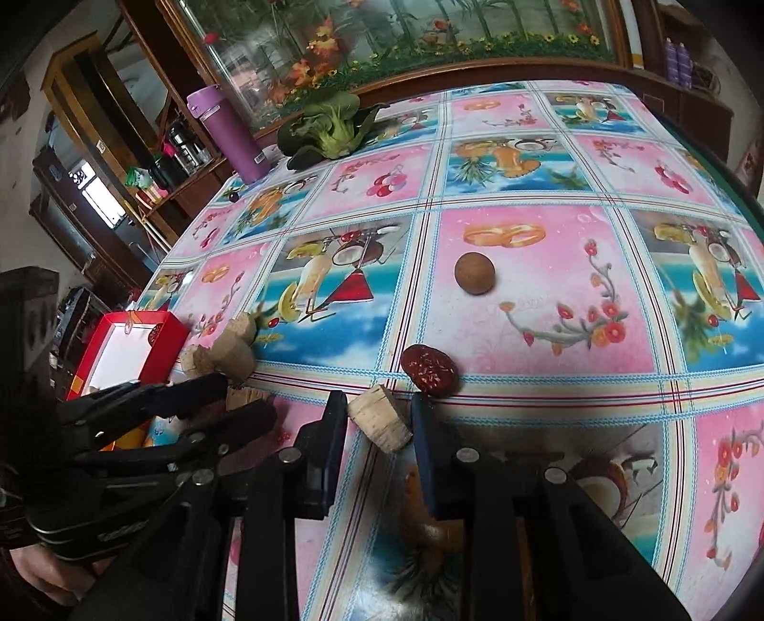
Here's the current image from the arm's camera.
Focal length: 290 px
Prompt: Camera-wise, the brown round fruit or the pale chunk, which is closer?
Response: pale chunk

Prompt: From this photo, how wide is the red date (millimetres)? Just the number.
Response: 20

Prompt: Can you tell how far the red date is from the camera (millimetres)? Just the number.
Response: 124

Prompt: Sanity check: how long is the red date really (millimetres)? Just the number.
Response: 30

